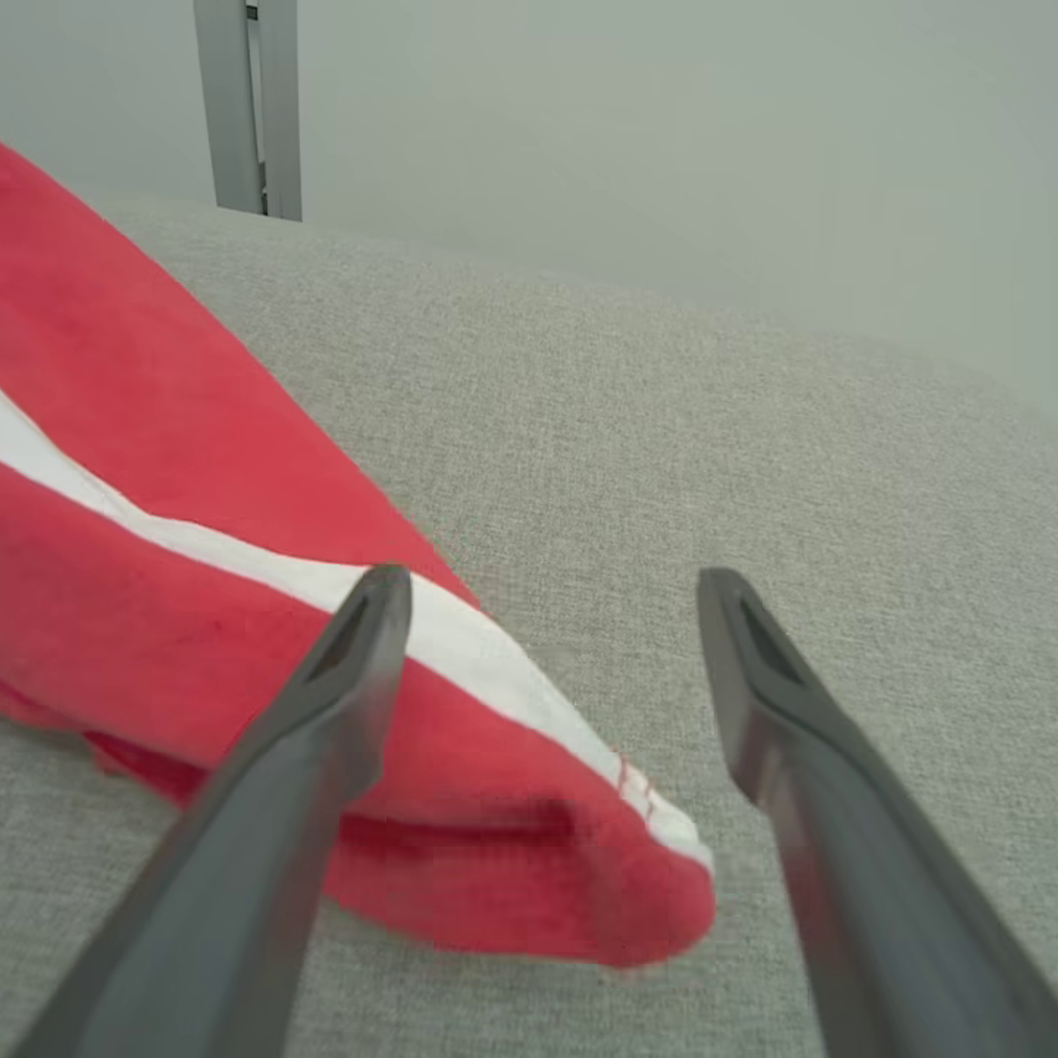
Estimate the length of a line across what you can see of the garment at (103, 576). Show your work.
Physical size ≈ 11.4 cm
Edge pixels: (12, 719), (247, 351)
Size in the image = sqrt((247 - 12)^2 + (719 - 351)^2) = 437 px
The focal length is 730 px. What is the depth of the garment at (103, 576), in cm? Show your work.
Depth = focal length * physical size / size in the image = 730 * 11.4 / 437 = 19.0 cm
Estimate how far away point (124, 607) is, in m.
0.138
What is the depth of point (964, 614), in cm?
23.0
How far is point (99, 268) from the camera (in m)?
0.213
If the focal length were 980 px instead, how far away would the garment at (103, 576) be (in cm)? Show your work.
Depth = focal length * physical size / size in the image = 980 * 11.4 / 437 = 25.6 cm
